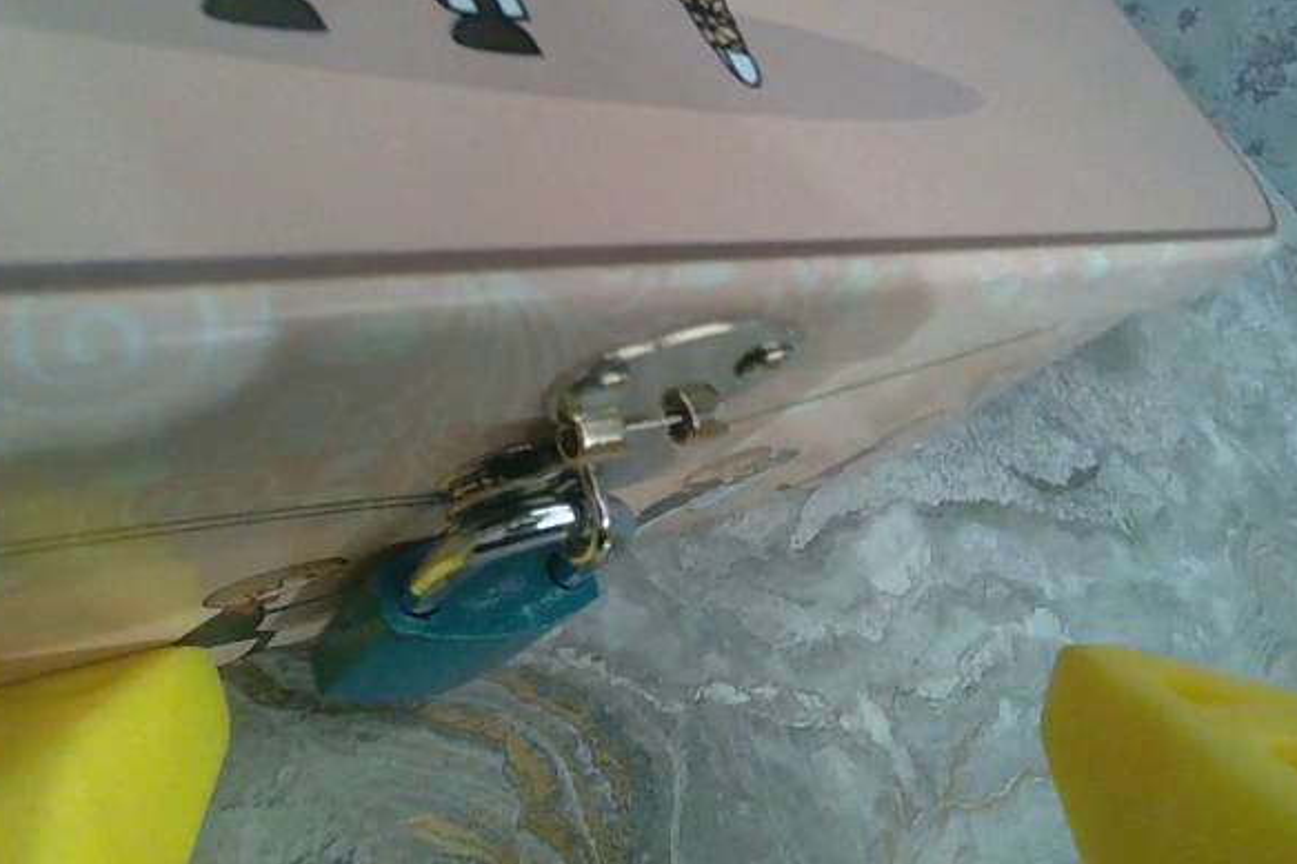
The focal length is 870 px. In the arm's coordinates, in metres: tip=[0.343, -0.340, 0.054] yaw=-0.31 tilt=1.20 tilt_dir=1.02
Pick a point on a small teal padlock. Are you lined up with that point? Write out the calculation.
Small teal padlock: pixel (471, 594)
Going straight down, the gripper lands at: (479, 765)
Error right in the image ~ -0.020 m
Error up in the image ~ 0.005 m
Image right, in the arm's axes = (cos(yaw), sin(yaw)) = (cos(-0.31), sin(-0.31)) = (0.952, -0.305)
Image up, in the arm's axes = (-sin(yaw), cos(yaw)) = (0.305, 0.952)
Move = error right * image right + error up * image up = -0.020 * (0.952, -0.305) + 0.005 * (0.305, 0.952) = (-0.018, 0.011) m
New position = tip + move = (0.343, -0.340) + (-0.018, 0.011) = (0.325, -0.329) m
Length of the move = sqrt((-0.018)**2 + 0.011**2) = 0.021 m
Lined up (within 0.02 m)? 0.021 >= 0.02, so no
